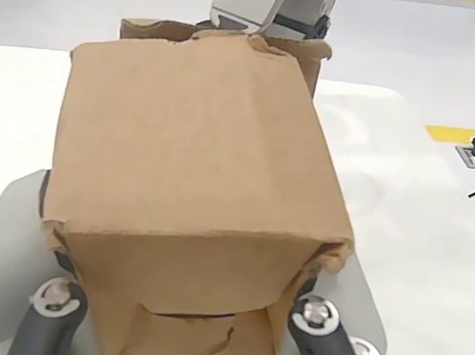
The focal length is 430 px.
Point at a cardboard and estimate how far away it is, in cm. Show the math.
Position in the image: (192, 205)
Edges: (44, 202), (347, 216)
Size in pixels = sqrt((347 - 44)^2 + (216 - 202)^2) = 303 px
True size ≈ 6.7 cm
Depth = focal length * true size / size in pixels = 430 * 6.7 / 303 = 9.5 cm
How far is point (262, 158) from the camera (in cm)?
10.4
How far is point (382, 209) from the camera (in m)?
0.384
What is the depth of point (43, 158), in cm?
38.7
